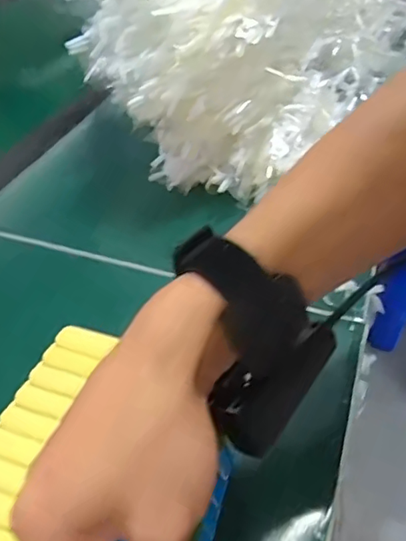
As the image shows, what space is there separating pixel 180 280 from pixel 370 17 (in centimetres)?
63.1

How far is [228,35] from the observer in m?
0.418

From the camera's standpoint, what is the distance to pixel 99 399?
194 mm

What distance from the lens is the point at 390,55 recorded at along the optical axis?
0.684m

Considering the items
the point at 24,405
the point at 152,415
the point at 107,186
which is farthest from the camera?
the point at 107,186

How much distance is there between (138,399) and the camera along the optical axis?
0.635ft

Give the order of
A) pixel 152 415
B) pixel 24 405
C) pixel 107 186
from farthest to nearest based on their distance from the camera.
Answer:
pixel 107 186, pixel 24 405, pixel 152 415

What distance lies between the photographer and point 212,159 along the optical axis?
1.561 ft

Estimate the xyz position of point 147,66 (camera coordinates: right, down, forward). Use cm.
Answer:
(-4.7, -17.0, 43.7)

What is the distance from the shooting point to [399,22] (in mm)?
706

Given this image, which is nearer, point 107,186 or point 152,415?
point 152,415

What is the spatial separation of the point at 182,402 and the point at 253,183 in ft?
0.943

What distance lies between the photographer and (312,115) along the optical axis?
0.466m

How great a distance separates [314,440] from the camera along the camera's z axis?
1.060 ft

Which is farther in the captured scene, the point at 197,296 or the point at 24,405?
the point at 24,405

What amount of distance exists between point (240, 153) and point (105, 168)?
0.165m

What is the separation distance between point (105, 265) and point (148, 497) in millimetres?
243

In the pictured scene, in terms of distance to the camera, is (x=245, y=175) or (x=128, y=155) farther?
(x=128, y=155)

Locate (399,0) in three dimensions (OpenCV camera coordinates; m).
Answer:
(0.238, -0.330, 0.663)

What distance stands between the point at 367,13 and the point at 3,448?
682mm

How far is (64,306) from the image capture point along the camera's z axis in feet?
1.283

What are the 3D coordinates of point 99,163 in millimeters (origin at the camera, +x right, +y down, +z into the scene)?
(-109, -113, 555)

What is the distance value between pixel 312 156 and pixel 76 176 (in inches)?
14.63
